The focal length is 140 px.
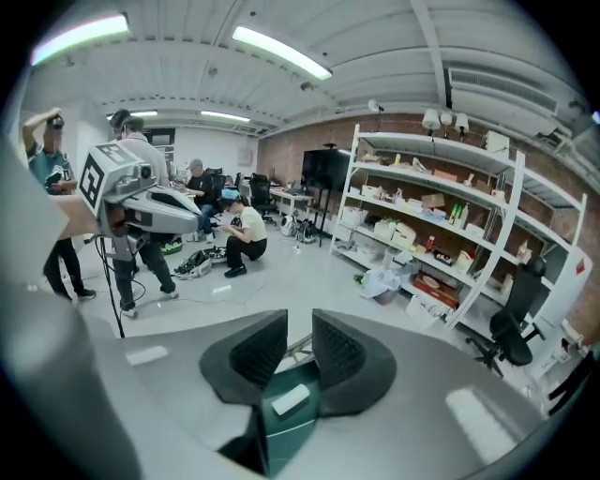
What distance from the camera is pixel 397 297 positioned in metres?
1.501

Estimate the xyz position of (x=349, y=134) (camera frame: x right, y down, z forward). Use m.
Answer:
(0.873, -1.936, 2.156)

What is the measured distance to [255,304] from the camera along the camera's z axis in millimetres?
1210

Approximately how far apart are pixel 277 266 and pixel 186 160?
4.590 m

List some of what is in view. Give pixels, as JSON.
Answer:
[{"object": "pale block", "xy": [292, 402]}]

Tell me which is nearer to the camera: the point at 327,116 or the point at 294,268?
the point at 294,268

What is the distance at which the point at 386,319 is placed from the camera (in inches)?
47.73

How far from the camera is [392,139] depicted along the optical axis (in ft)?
4.307

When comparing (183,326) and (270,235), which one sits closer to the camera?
(183,326)

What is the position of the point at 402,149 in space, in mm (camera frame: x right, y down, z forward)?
(1431, -1286, 1540)

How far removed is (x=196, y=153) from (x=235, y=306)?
489.4 centimetres

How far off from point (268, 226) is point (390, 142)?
8.741ft

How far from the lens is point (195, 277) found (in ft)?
4.305

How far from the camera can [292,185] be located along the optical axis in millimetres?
3179

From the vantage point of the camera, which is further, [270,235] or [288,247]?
[270,235]

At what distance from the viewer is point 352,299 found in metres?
1.443

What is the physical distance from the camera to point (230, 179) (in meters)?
4.431

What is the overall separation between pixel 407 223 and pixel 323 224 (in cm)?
149.9
